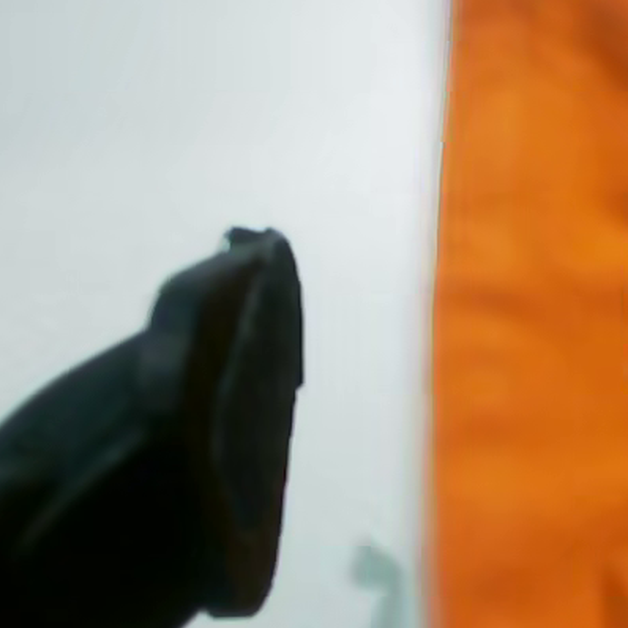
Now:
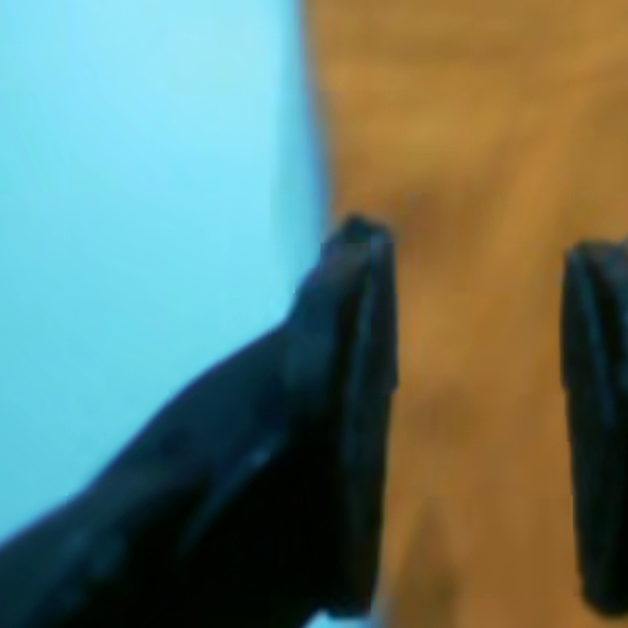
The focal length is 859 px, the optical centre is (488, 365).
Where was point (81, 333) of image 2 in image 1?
out of view
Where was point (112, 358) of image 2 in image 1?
out of view
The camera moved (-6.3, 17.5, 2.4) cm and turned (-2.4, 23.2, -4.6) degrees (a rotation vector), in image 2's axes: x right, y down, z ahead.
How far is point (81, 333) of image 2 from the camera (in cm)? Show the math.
Match in image 1: out of view, so can't triangulate
Depth ≈ 15.6 cm
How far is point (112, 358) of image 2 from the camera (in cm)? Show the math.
Match in image 1: out of view, so can't triangulate
Depth ≈ 15.8 cm
